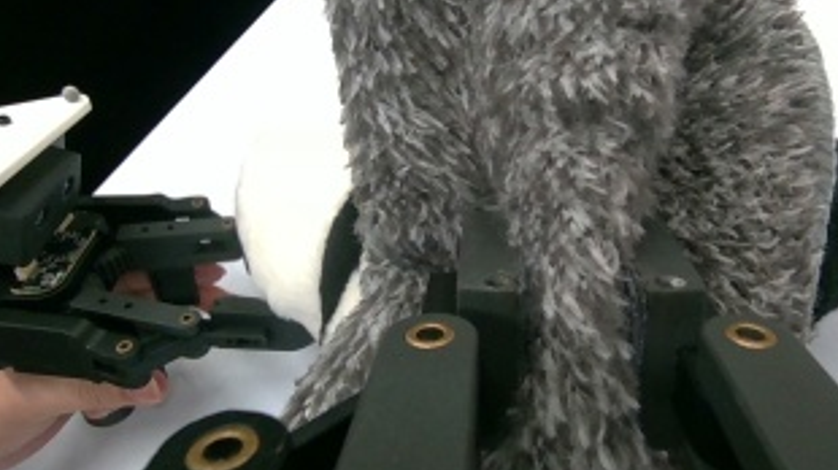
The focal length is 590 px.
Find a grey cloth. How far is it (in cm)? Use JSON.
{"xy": [571, 87], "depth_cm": 8.3}
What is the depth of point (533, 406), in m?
0.078
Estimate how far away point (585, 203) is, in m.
0.082
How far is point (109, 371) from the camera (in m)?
0.214
